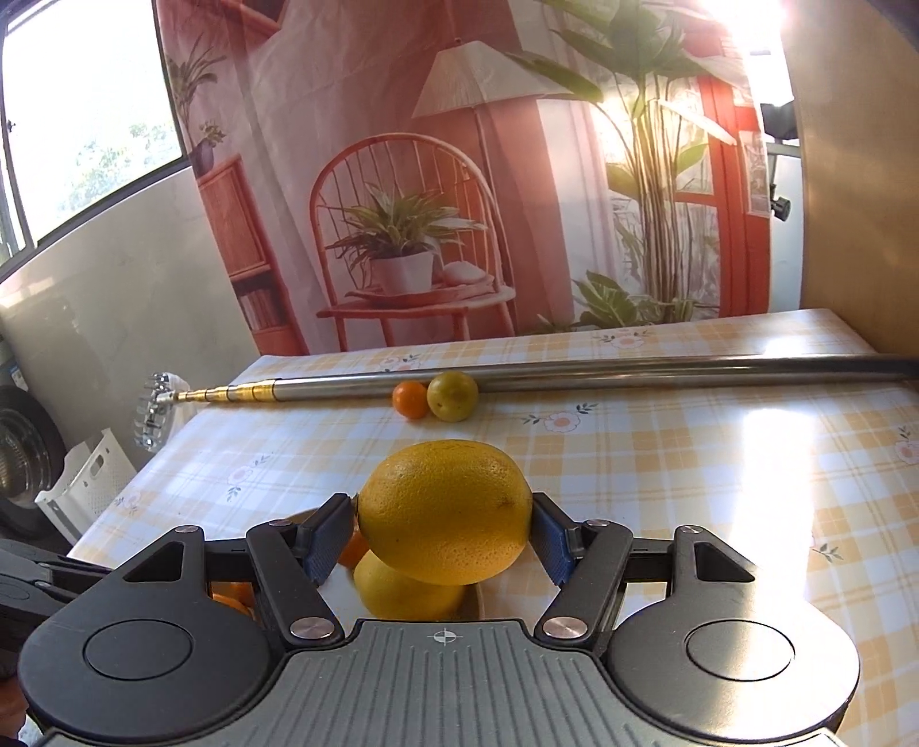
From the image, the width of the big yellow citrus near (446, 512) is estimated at 5.3 centimetres.
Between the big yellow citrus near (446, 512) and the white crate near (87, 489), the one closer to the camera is the big yellow citrus.
